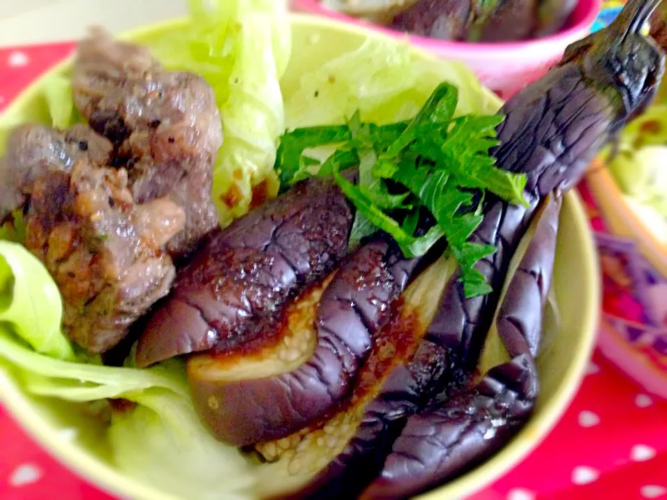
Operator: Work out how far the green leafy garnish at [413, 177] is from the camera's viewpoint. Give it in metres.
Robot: 0.20 metres
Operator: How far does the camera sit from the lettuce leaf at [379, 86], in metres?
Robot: 0.22 metres
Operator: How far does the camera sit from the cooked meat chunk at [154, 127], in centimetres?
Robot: 20 centimetres
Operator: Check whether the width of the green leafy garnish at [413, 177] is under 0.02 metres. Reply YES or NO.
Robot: NO
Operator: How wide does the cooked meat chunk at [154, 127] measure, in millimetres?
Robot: 25 millimetres
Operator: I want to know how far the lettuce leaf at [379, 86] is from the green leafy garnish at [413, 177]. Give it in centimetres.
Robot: 4 centimetres
